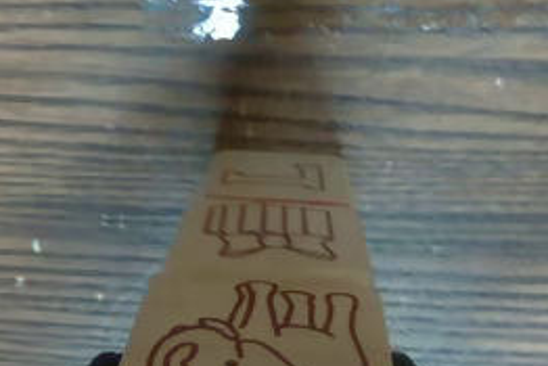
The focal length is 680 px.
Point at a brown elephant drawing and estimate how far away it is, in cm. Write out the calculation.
Position in the image: (281, 352)
Opposite edges: (151, 349), (358, 341)
Apparent span = √((358 - 151)² + (349 - 341)²) = 207 px
Real span ≈ 2.5 cm
Distance from the camera = focal length × real span / apparent span = 680 × 2.5 / 207 = 8.2 cm
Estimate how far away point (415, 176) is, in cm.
15.3
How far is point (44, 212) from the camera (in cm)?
16.2
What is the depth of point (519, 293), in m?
0.159
